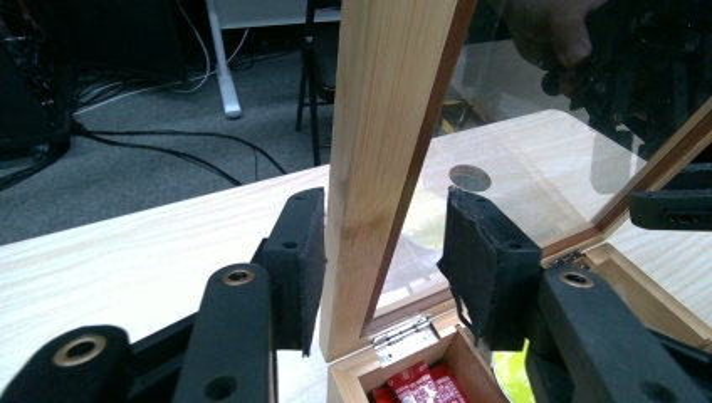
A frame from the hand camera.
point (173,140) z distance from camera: 148.1 cm
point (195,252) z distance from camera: 33.1 cm
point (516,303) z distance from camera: 7.5 cm
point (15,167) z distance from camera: 127.0 cm
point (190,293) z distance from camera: 30.2 cm
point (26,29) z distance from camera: 139.6 cm
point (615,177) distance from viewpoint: 20.6 cm
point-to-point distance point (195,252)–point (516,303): 31.3 cm
